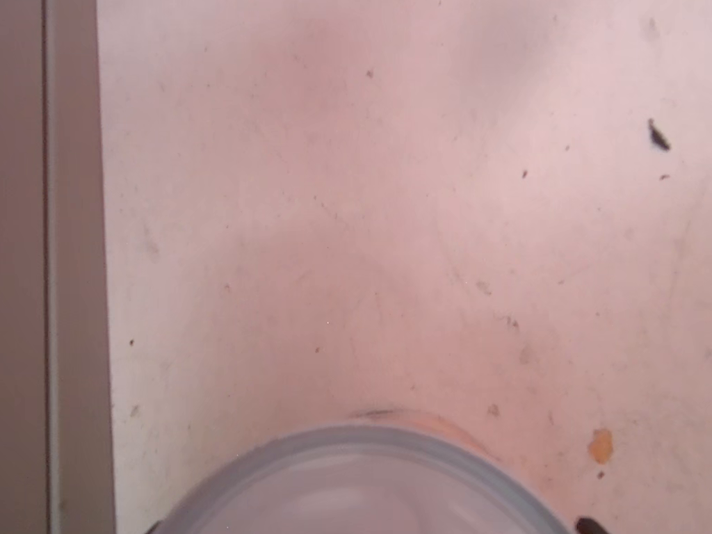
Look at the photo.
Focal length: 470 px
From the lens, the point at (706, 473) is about 10.9 cm away.
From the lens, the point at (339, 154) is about 14.7 cm away.
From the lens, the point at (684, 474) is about 11.0 cm away.
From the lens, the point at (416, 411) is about 12.5 cm away.
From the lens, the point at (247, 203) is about 15.1 cm away.
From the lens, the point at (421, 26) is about 15.1 cm away.
